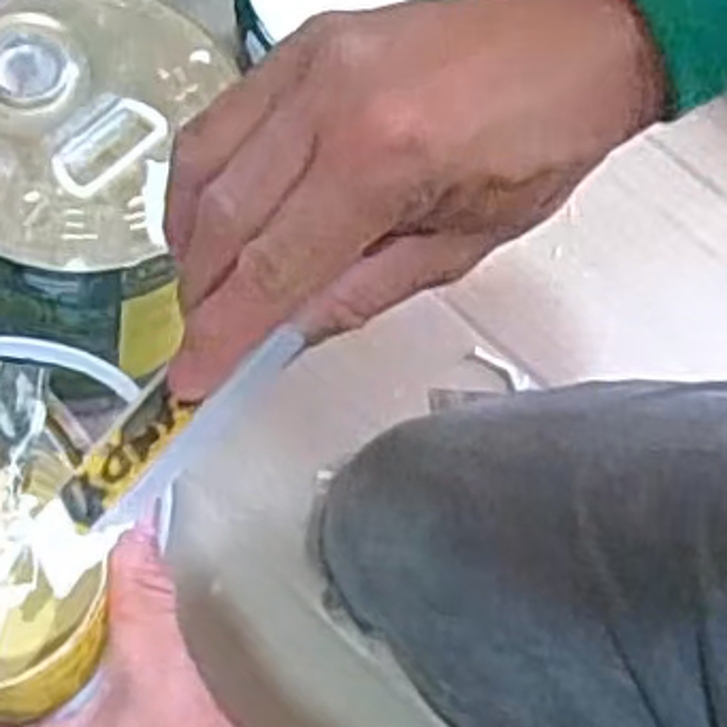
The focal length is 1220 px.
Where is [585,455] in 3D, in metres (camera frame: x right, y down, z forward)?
(0.093, 0.038, 0.551)

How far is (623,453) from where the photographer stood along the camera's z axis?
54.4cm

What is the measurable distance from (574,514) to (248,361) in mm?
243

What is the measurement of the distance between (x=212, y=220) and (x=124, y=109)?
260 millimetres

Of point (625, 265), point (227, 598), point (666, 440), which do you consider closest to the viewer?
point (666, 440)

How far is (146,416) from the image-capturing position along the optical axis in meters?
0.359

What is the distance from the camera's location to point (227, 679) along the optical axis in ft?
2.200

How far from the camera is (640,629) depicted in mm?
531

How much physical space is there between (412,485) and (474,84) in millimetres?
291

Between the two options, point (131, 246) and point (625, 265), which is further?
point (625, 265)

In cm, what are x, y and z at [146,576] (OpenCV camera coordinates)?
(-6.7, 6.5, 37.3)

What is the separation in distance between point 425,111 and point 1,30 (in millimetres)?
343

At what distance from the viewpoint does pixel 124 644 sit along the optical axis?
1.189 ft

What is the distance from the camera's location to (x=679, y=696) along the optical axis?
0.524 meters

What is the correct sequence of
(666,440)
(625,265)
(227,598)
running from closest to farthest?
(666,440) → (227,598) → (625,265)

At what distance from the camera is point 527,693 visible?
56.3cm

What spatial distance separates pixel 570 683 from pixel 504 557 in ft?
0.189

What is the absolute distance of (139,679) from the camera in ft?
1.180

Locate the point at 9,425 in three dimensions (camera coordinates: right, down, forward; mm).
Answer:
(-115, 20, 386)

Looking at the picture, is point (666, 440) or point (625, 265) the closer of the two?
point (666, 440)

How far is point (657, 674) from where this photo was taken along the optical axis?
52.9 centimetres

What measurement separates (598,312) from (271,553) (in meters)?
0.270
